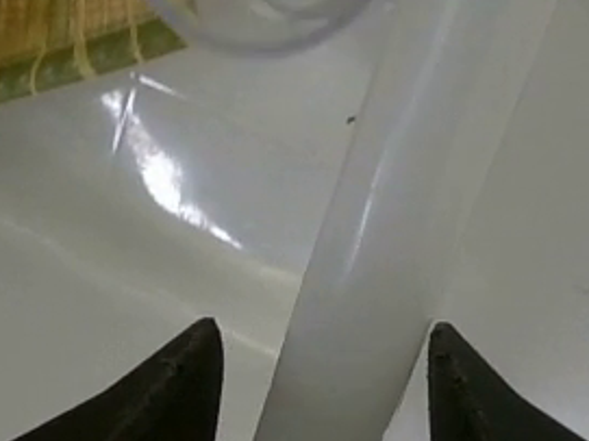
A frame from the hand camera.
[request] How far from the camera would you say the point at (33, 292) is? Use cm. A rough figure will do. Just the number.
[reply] 30
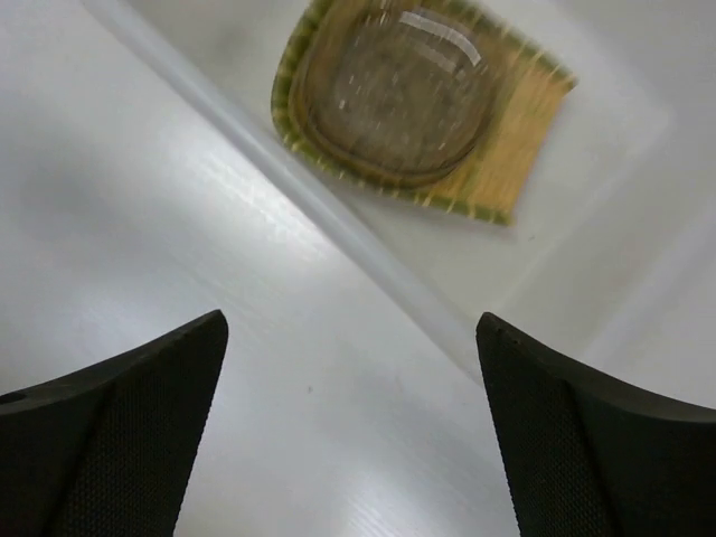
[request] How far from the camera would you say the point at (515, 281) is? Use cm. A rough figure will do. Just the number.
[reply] 36
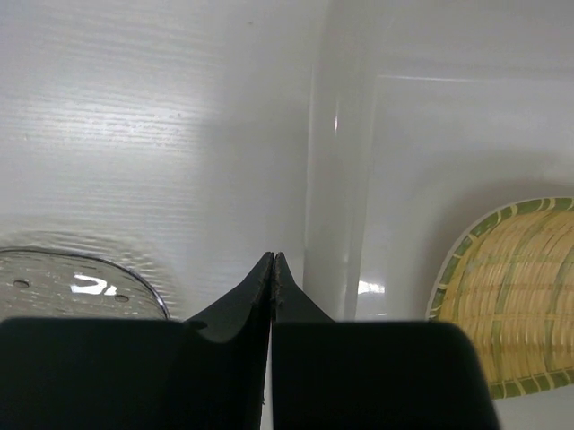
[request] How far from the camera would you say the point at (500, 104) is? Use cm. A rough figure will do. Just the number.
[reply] 24
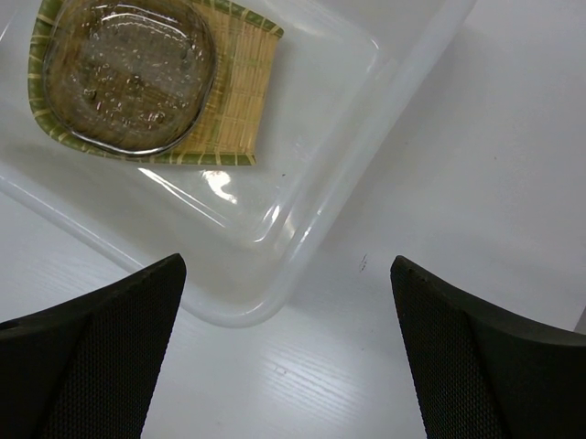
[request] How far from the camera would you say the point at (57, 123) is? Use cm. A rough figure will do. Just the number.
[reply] 31
